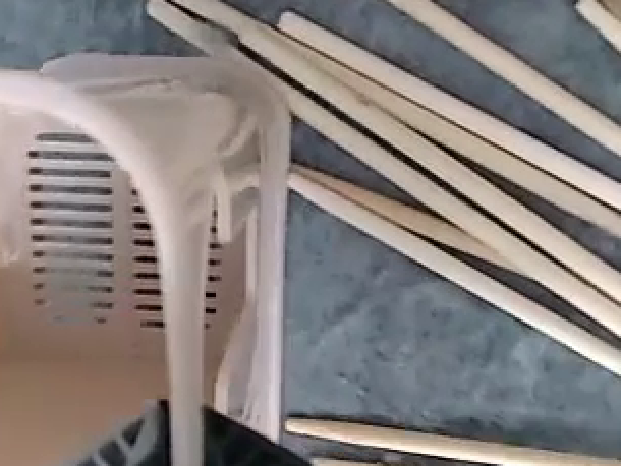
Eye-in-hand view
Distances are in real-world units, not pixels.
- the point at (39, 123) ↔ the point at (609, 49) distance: 0.148 m
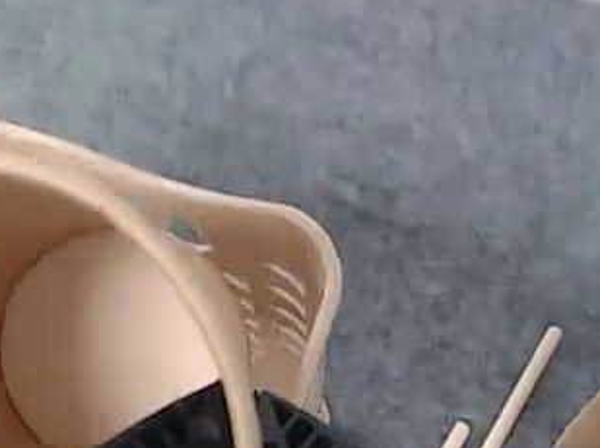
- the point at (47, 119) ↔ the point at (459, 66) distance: 0.175 m
